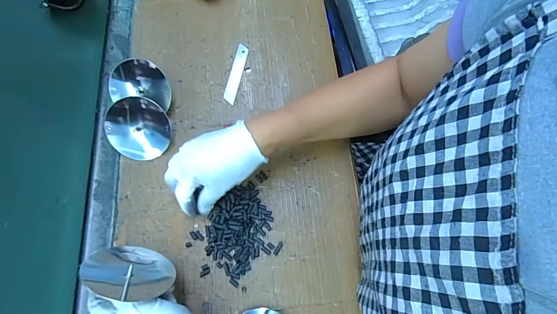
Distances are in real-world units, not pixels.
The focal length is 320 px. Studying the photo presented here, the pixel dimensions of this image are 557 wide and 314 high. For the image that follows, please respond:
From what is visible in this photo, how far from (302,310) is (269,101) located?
28.1 centimetres

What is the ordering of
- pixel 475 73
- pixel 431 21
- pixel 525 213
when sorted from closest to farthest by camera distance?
pixel 525 213 < pixel 475 73 < pixel 431 21

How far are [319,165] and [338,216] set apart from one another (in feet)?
0.23

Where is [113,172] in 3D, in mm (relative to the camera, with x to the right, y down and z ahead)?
(-219, 20, 423)

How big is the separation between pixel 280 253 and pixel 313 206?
0.240 ft

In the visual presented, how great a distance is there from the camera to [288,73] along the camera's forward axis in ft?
1.59

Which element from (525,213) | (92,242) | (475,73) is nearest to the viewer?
(525,213)

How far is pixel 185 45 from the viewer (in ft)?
1.65

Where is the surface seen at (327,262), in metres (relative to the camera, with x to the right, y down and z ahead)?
(0.060, 0.128, 0.385)

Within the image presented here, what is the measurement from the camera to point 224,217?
394 millimetres

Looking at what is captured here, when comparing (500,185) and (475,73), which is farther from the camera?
(475,73)

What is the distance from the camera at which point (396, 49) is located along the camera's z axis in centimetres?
60.9

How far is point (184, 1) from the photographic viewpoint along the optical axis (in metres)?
0.53

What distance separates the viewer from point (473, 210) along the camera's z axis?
0.599ft

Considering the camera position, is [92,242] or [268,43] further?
[268,43]

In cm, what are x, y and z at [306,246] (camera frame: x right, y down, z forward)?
(3.5, 11.1, 39.3)

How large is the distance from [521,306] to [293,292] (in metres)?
0.26

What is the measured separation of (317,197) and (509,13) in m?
0.28

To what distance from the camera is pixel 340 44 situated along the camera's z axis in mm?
763

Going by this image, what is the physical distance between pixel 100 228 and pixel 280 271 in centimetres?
23.0

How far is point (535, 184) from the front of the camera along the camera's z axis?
0.16m

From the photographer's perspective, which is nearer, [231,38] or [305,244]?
[305,244]

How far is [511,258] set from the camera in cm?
15.7
